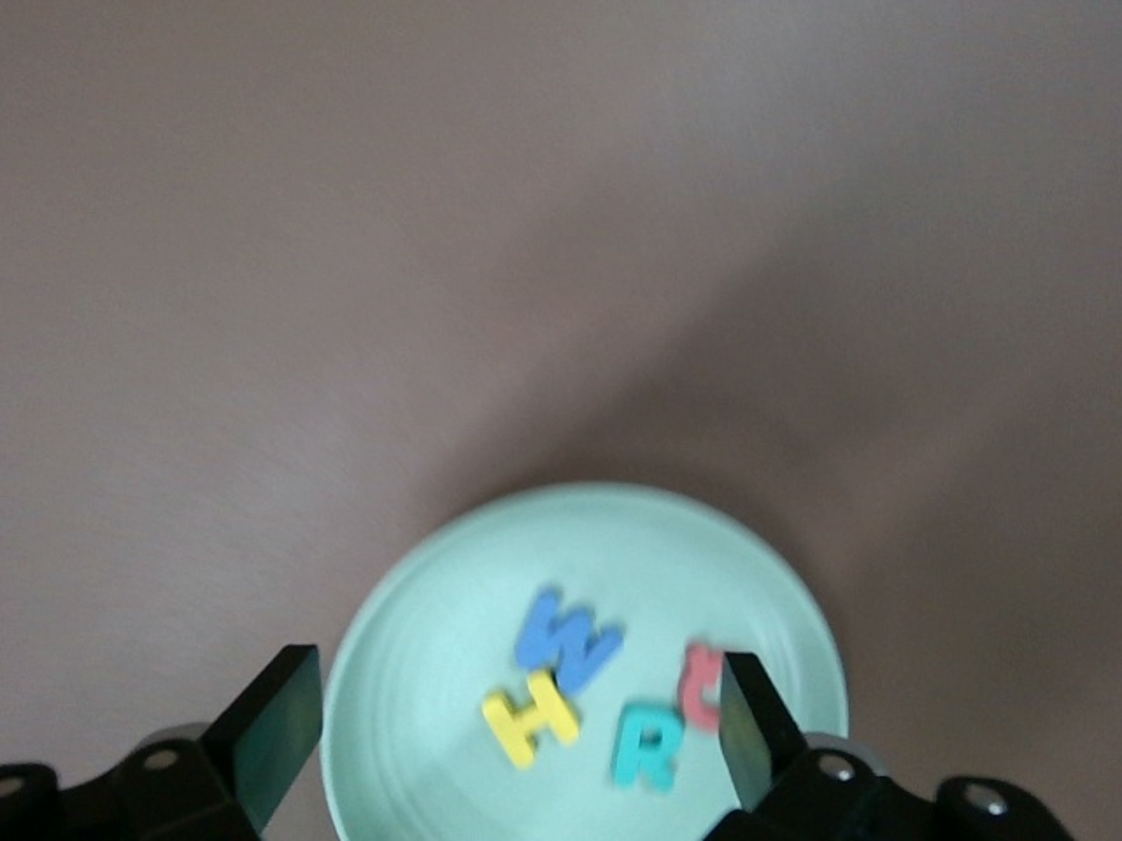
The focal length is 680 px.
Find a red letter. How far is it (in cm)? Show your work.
Position in the image: (702, 682)
Endpoints: (697, 725), (703, 643)
Size in pixels = sqrt((703 - 697)^2 + (725 - 643)^2) = 82 px
Real size ≈ 3.4 cm
Distance = focal length * real size / size in pixels = 680 * 3.4 / 82 = 28.2 cm
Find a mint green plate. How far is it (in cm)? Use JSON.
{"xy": [419, 647], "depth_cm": 26.4}
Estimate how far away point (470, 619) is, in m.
0.265
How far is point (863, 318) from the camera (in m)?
0.272
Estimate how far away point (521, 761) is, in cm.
26.7
